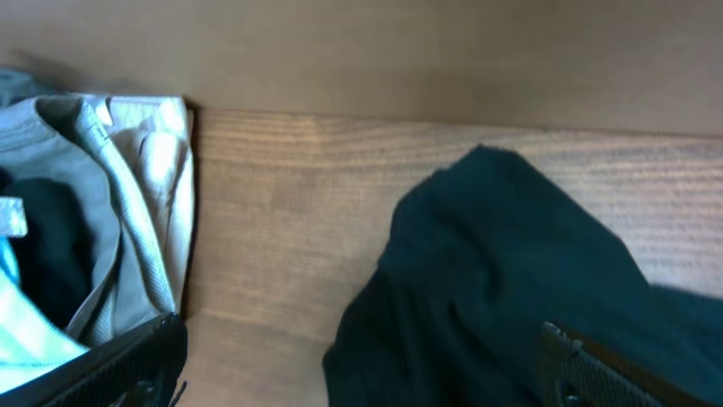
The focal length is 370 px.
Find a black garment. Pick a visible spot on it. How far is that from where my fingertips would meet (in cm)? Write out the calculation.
Where the fingertips would meet: pixel (360, 334), depth ~ 9.5 cm
Black garment: pixel (53, 248), depth ~ 22.5 cm
Forward = object depth - fingertip depth = 22.5 - 9.5 = 13.0 cm
Right of the fingertips ~ -19.1 cm
Down from the fingertips ~ -0.7 cm
Total distance = sqrt(forward**2 + right**2 + down**2) = sqrt(13.0**2 + (-19.1)**2 + (-0.7)**2) = 23.1 cm
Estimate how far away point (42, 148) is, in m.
0.224
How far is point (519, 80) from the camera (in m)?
0.195
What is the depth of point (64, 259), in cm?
22.6
